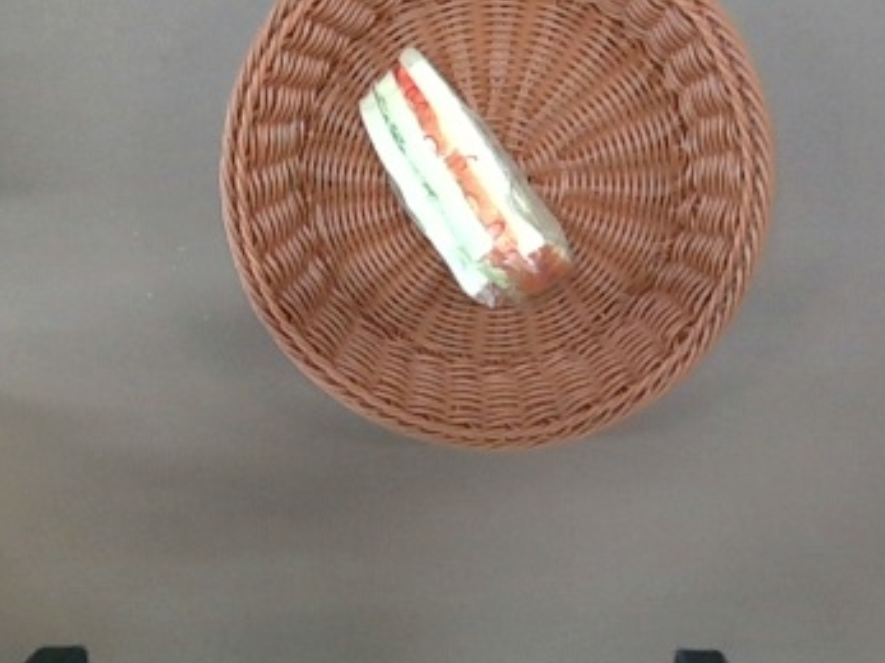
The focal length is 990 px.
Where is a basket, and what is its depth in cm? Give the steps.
Pixel: (577, 39)
Edge pixels: (223, 170), (771, 170)
Apparent span = 771 − 223 = 548 px
Actual span ≈ 29.2 cm
Depth = focal length × actual span ÷ apparent span = 990 × 29.2 ÷ 548 = 52.8 cm
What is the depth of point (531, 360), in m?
0.597
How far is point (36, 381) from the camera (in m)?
0.626
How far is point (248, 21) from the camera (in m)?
0.563
